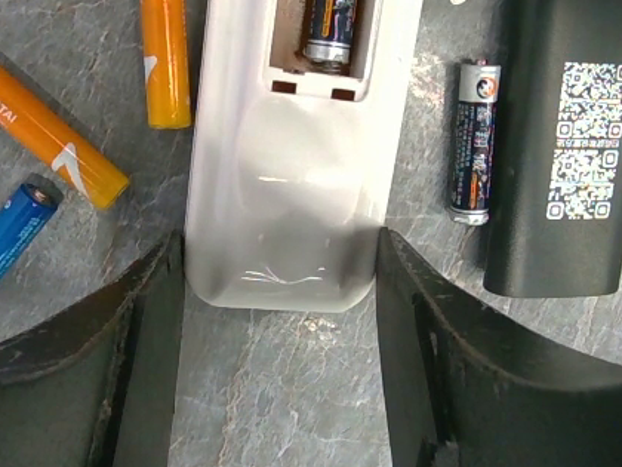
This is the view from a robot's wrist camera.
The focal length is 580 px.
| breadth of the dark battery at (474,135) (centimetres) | 1.0 |
